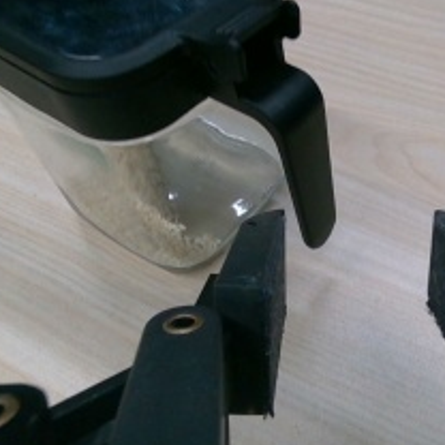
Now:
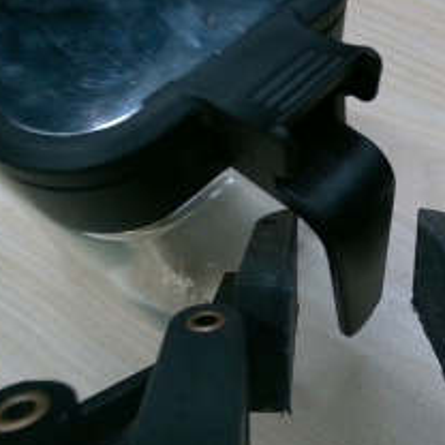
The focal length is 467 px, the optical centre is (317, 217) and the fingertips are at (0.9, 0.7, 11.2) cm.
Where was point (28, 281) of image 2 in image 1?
[52, 245]
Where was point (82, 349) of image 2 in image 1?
[98, 290]
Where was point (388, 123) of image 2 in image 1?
[342, 110]
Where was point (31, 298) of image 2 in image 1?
[55, 258]
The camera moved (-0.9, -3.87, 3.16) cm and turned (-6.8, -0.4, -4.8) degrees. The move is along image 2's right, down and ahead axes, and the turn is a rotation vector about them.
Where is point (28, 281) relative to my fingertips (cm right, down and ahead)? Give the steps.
In image 1: (52, 245)
Lens distortion: small
Corrected for the turn = (52, 245) rotated by (6.8, 0.4, 4.8) degrees = (56, 167)
Parallax in y = 167 - 281 = -114 px
Pixels from centre = 167 - 217 = -50 px
Depth = (focal length × move down - pixels from centre × move ahead) / parallax = (467 × (-3.87) - (-50) × 3.16) / (-114) = (-1807.29 - (-158)) / (-114) = -1649.29 / (-114) = 14.5 cm
Right of the camera = (x - centre x) × depth / focal length = (28 - 317) × 14.5 / 467 = -9.0 cm
Down from the camera = (y - centre y) × depth / focal length = (281 - 217) × 14.5 / 467 = 2.0 cm
From the fingertips = (right, down, depth) - fingertips = (-9.0, 2.0, 14.5) - (0.9, 0.7, 11.2) = (-9.9, 1.3, 3.3) cm
Would the fingertips close on that exact spot? no
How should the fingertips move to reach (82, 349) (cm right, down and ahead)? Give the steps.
In image 1: (98, 290)
Lens distortion: small
Corrected for the turn = (98, 290) rotated by (6.8, 0.4, 4.8) degrees = (101, 216)
Parallax in y = 216 - 349 = -133 px
Pixels from centre = 216 - 217 = -1 px
Depth = (focal length × move down - pixels from centre × move ahead) / parallax = (467 × (-3.87) - (-1) × 3.16) / (-133) = (-1807.29 - (-3.16)) / (-133) = -1804.13 / (-133) = 13.6 cm
Right of the camera = (x - centre x) × depth / focal length = (82 - 317) × 13.6 / 467 = -6.8 cm
Down from the camera = (y - centre y) × depth / focal length = (349 - 217) × 13.6 / 467 = 3.8 cm
From the fingertips = (right, down, depth) - fingertips = (-6.8, 3.8, 13.6) - (0.9, 0.7, 11.2) = (-7.7, 3.1, 2.4) cm
Would the fingertips close on that exact spot? no
